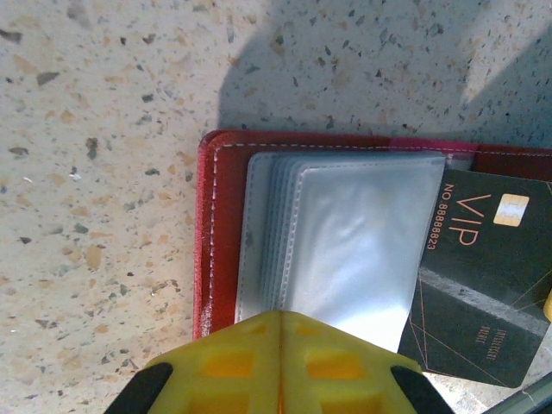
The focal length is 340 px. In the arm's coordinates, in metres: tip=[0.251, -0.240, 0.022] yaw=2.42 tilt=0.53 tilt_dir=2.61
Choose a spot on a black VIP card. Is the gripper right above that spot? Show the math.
Black VIP card: at (483, 285)
Where the gripper would land: (259, 304)
Offset right in the picture ≈ 0.075 m
Offset up in the picture ≈ -0.003 m
Picture right, in the arm's axes = (cos(yaw), sin(yaw)) = (cos(2.42), sin(2.42)) = (-0.751, 0.661)
Picture up, in the arm's axes = (-sin(yaw), cos(yaw)) = (-0.661, -0.751)
Move = offset right * picture right + offset up * picture up = 0.075 * (-0.751, 0.661) + (-0.003) * (-0.661, -0.751) = (-0.054, 0.052) m
New position = tip + move = (0.251, -0.240) + (-0.054, 0.052) = (0.197, -0.188) m
Length of the move = sqrt((-0.054)^2 + 0.052^2) = 0.075 m
Lined up (within 0.02 m)? 0.075 >= 0.02, so no
